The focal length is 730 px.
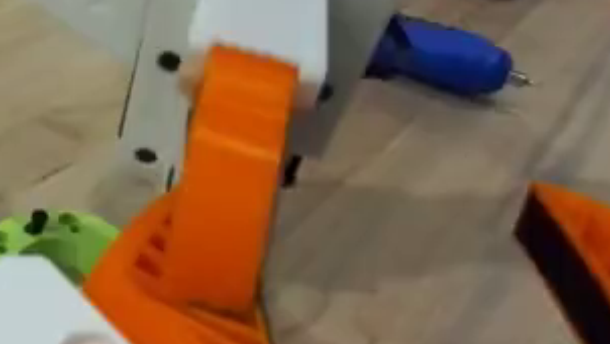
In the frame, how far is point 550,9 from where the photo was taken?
836 millimetres

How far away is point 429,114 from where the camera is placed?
601 mm

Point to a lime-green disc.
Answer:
(39, 243)

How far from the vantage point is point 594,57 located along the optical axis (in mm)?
753

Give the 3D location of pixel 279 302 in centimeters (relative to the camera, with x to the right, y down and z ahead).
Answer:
(-1.4, 7.0, 40.0)

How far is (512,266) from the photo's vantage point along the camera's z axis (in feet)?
1.546

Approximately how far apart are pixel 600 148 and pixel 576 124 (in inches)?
1.26

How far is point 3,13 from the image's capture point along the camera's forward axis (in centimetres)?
59.1

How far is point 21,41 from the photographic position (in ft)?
1.840

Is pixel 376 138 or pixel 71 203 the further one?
pixel 376 138

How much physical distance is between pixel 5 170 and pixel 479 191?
1.039ft

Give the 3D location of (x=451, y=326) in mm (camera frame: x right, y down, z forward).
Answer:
(77, 84, 417)

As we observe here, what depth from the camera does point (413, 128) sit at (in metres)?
0.579

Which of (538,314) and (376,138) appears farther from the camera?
(376,138)

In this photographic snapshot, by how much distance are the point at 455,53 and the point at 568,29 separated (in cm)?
24.5

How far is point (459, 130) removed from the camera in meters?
0.591
